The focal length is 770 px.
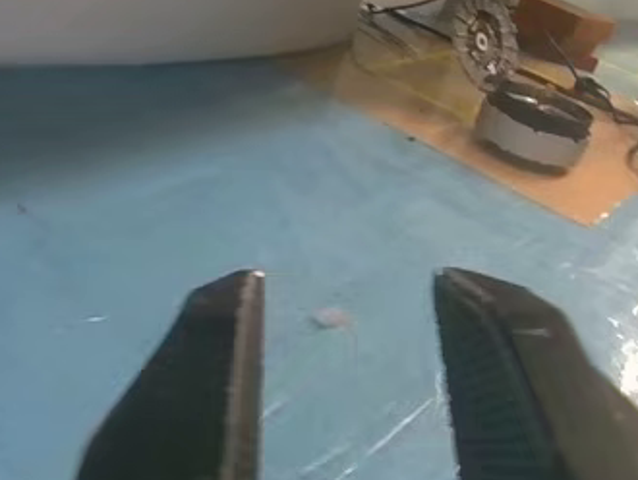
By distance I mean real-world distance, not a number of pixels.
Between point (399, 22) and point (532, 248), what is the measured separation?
21.15 inches

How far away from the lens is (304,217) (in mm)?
428

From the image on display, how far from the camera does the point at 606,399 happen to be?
0.072 m

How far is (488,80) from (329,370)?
15.79 inches

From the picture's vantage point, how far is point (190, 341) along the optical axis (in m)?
0.080

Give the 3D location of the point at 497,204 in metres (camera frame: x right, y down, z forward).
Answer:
(0.119, -0.024, 0.517)

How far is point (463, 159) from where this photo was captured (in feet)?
1.895

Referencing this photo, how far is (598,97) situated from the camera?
0.853 metres

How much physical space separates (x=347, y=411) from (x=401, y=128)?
0.346 m

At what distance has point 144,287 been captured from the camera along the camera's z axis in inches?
13.00

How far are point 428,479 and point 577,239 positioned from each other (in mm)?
271

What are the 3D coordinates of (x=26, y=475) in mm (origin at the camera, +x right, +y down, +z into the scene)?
(-90, 72, 228)

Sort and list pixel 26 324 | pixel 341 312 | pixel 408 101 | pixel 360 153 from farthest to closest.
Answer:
pixel 408 101 > pixel 360 153 > pixel 341 312 > pixel 26 324

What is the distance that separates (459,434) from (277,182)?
14.74 inches

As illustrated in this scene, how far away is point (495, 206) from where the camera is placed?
51.3cm

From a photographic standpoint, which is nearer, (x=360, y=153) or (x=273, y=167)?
(x=273, y=167)

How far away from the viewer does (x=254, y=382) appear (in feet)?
0.257

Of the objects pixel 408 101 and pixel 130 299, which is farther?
pixel 408 101

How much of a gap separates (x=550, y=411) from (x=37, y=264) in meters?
0.292

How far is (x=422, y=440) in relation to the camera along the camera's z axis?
0.953 ft

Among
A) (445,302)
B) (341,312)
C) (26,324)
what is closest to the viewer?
(445,302)

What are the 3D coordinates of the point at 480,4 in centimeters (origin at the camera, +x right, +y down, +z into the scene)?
(13.5, -19.6, 64.8)
